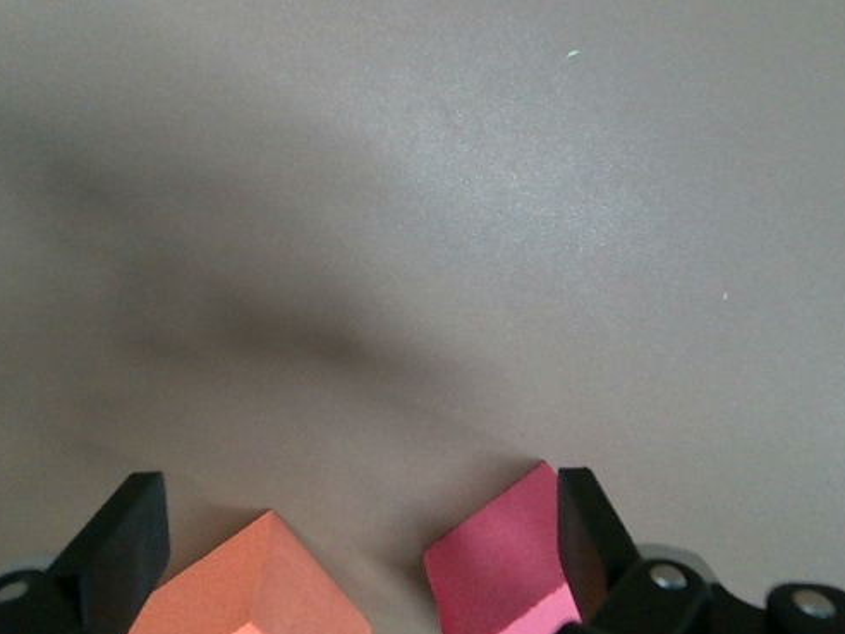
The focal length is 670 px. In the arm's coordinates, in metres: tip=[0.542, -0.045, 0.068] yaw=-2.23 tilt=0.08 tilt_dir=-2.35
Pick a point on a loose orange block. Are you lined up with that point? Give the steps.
Loose orange block: at (248, 602)
Going straight down, the gripper lands at: (357, 379)
Gap right in the picture ≈ -0.034 m
Gap up in the picture ≈ -0.052 m
Picture right, in the arm's axes = (cos(yaw), sin(yaw)) = (cos(-2.23), sin(-2.23)) = (-0.612, -0.790)
Picture up, in the arm's axes = (-sin(yaw), cos(yaw)) = (0.790, -0.612)
Move = gap right × picture right + gap up × picture up = -0.034 × (-0.612, -0.790) + (-0.052) × (0.790, -0.612) = (-0.020, 0.059) m
Target = tip + move = (0.542, -0.045) + (-0.020, 0.059) = (0.522, 0.014) m
Distance to move = √((-0.020)² + 0.059²) = 0.062 m
Lined up (within 0.02 m)? 0.062 ≥ 0.02, so no
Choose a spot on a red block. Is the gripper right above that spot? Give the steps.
Red block: at (504, 567)
Going straight down, the gripper lands at: (357, 379)
Gap right in the picture ≈ 0.045 m
Gap up in the picture ≈ -0.053 m
Picture right, in the arm's axes = (cos(yaw), sin(yaw)) = (cos(-2.23), sin(-2.23)) = (-0.612, -0.790)
Picture up, in the arm's axes = (-sin(yaw), cos(yaw)) = (0.790, -0.612)
Move = gap right × picture right + gap up × picture up = 0.045 × (-0.612, -0.790) + (-0.053) × (0.790, -0.612) = (-0.069, -0.003) m
Target = tip + move = (0.542, -0.045) + (-0.069, -0.003) = (0.473, -0.048) m
Distance to move = √((-0.069)² + (-0.003)²) = 0.069 m
Lined up (within 0.02 m)? 0.069 ≥ 0.02, so no
